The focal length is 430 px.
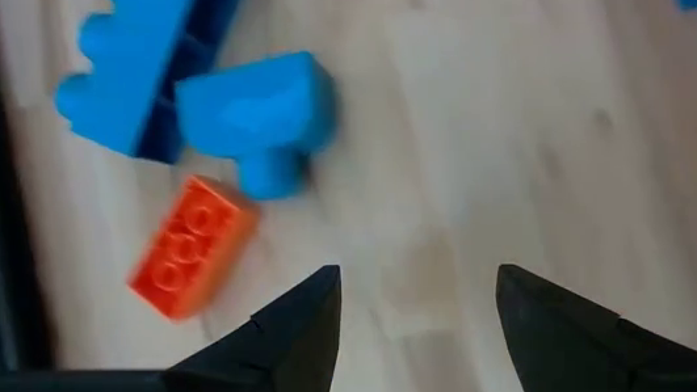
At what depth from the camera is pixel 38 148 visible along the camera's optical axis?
25.8 centimetres

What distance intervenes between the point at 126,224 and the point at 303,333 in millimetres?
203

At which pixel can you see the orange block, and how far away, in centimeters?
(192, 245), 20.5 centimeters

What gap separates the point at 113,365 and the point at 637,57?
0.30 m

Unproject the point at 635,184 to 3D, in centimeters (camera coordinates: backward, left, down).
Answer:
(-17.4, -12.4, -0.5)

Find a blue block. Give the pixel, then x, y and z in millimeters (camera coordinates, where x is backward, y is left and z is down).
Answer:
[257,104], at (-189, 39, -40)

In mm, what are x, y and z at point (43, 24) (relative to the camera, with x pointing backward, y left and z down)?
(-262, 176, -100)

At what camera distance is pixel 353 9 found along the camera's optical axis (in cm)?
21.3

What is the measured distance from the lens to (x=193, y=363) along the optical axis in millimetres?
62

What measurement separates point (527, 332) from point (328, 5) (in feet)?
0.61

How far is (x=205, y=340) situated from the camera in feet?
0.73

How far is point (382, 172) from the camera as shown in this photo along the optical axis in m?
0.20

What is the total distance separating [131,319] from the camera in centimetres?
23.5

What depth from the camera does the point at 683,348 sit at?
59 mm

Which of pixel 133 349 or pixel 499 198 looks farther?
pixel 133 349

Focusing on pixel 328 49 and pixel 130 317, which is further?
pixel 130 317

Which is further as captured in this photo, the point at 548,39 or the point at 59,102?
the point at 59,102

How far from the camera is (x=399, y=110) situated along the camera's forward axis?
0.20m

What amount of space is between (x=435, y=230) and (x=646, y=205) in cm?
9.1
